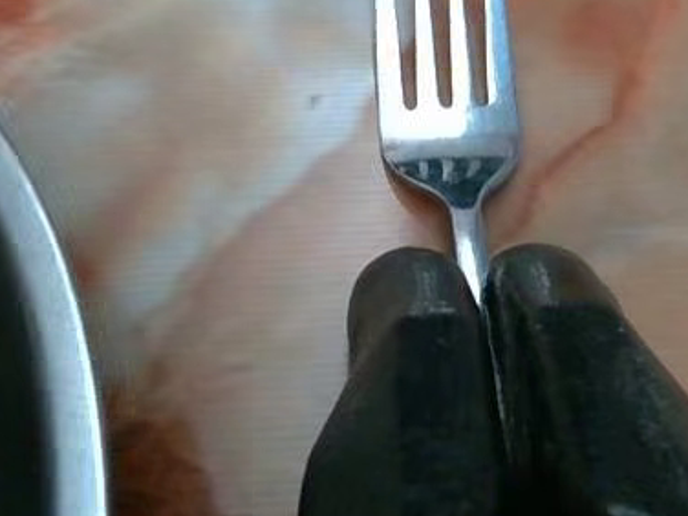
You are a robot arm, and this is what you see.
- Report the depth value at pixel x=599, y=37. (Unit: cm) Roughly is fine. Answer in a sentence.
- Pixel x=599, y=37 lies at roughly 13 cm from the camera.
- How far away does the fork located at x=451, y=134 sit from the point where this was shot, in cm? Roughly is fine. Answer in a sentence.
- The distance from the camera to the fork located at x=451, y=134 is 12 cm.
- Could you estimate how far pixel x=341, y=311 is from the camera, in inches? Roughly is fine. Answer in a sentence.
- The depth of pixel x=341, y=311 is 4 in.
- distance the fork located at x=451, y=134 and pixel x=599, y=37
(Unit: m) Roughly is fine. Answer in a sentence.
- The fork located at x=451, y=134 and pixel x=599, y=37 sit about 0.04 m from each other.
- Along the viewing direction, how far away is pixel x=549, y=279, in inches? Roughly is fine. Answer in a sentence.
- Along the camera's viewing axis, pixel x=549, y=279 is 3 in out.
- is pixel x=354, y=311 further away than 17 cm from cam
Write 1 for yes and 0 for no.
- 0
